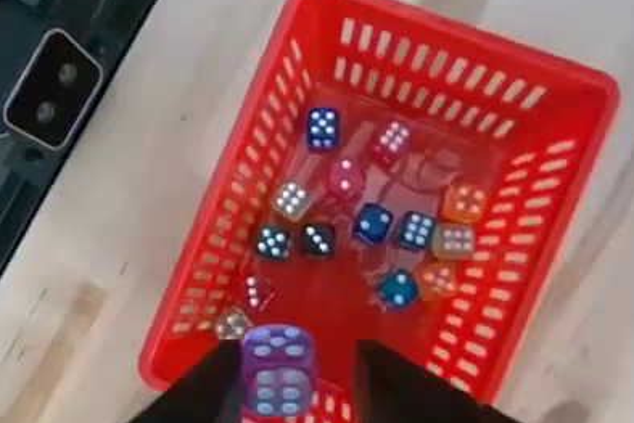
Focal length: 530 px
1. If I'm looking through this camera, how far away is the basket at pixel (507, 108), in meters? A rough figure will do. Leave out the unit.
0.20
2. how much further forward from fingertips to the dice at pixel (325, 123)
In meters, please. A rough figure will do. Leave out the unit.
0.13
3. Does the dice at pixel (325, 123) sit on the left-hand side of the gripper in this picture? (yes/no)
no
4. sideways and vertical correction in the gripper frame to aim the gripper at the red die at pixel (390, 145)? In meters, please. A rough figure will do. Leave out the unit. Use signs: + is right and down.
(+0.04, -0.03)
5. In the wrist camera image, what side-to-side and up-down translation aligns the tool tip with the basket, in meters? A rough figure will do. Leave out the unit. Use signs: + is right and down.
(+0.08, -0.04)
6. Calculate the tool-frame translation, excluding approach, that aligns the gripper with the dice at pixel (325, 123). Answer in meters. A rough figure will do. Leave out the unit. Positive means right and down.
(+0.02, -0.04)
